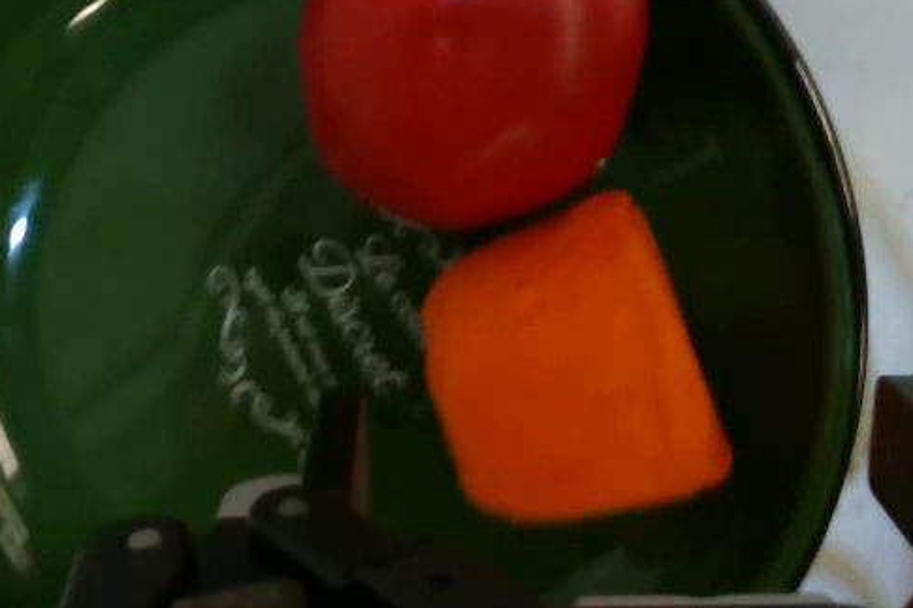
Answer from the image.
1. Can I get the width of the orange carrot chunk at x=575, y=362? Report lengths in m.
0.050
2. What is the distance between the camera and the red tomato at x=469, y=38? Report lengths in m.
0.199
3. Along the viewing direction, how far away is the dark green plate at x=44, y=238? Report lengths in m.
0.280
